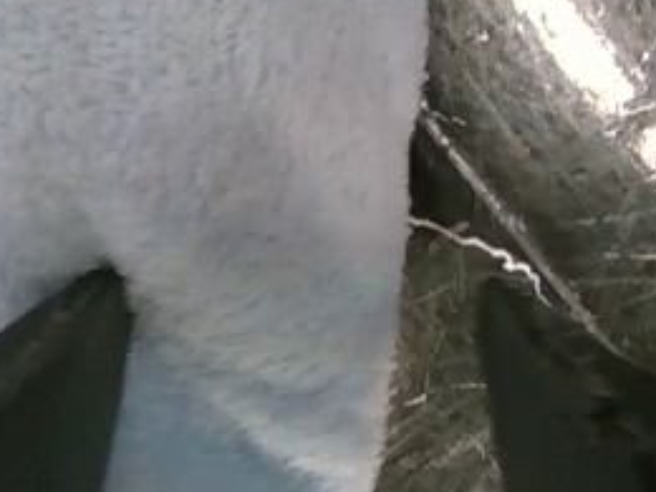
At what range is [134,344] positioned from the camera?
154 millimetres

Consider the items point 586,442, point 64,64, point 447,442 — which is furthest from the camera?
point 447,442

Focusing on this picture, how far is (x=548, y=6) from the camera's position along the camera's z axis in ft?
0.498

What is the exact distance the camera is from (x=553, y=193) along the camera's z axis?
16.5 cm

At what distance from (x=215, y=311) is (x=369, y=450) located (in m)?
0.037

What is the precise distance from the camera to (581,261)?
17.0cm

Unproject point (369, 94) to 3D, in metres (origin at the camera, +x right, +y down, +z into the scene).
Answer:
(0.006, -0.022, 0.139)

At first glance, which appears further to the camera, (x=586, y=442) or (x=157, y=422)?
(x=157, y=422)

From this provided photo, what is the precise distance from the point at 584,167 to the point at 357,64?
0.158ft

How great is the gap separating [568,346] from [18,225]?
7.9 cm

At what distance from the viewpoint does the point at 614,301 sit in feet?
0.571

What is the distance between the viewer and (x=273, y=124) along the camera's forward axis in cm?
13.7

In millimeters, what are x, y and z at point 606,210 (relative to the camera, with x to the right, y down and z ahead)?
(47, -6, 167)

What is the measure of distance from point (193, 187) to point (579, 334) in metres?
0.056

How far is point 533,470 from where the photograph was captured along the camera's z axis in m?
0.125

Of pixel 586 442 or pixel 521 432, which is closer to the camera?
pixel 586 442

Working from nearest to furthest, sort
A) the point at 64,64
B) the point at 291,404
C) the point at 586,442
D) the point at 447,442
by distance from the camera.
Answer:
1. the point at 586,442
2. the point at 64,64
3. the point at 291,404
4. the point at 447,442

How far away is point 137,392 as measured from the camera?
6.25 inches

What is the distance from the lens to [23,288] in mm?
148

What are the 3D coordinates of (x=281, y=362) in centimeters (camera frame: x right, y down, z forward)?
(-0.7, 1.8, 15.4)

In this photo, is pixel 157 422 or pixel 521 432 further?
pixel 157 422

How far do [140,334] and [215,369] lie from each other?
0.52 inches

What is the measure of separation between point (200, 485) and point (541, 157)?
0.256ft
